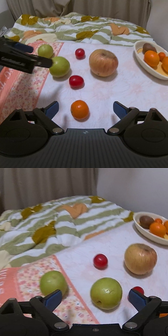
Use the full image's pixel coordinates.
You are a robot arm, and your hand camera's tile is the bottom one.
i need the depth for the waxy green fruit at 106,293 It's about 17.7 centimetres away.
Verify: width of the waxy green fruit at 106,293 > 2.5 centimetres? yes
